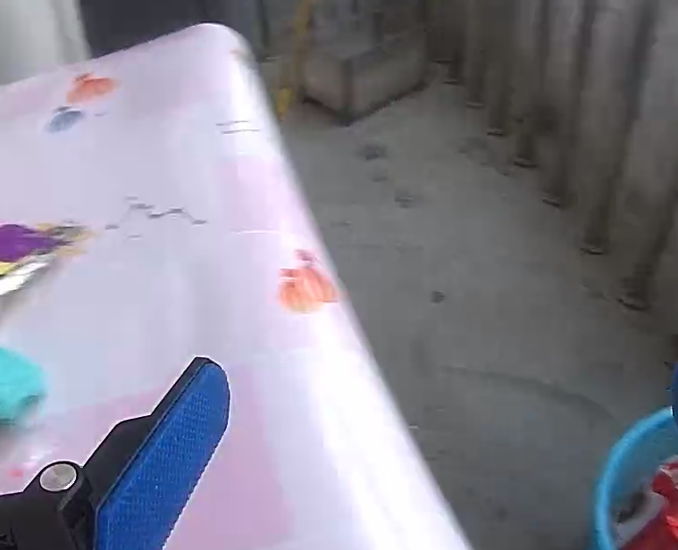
Guess how far the point at (x=129, y=471) is from the lens. Answer in centimeters. 8.0 cm
What's the depth to the point at (x=613, y=47)? Answer in centimeters. 79.2 cm
From where the camera is, is the point at (x=406, y=343) the more distant one compared to the point at (x=281, y=369)? Write 1 for yes and 0 for no. 1
Please compute the straight-line distance between the point at (x=613, y=47) and the point at (x=129, y=471). Answer in centimeters. 96.2 cm
From this vantage point, how far off is the point at (x=22, y=165)? Answer in centimeters. 44.0 cm
Work out whether the point at (x=120, y=475) or the point at (x=652, y=65) is the more distant one. the point at (x=652, y=65)
How far is the point at (x=406, y=343) located from the point at (x=22, y=165)? Answer in centimeters. 62.1 cm
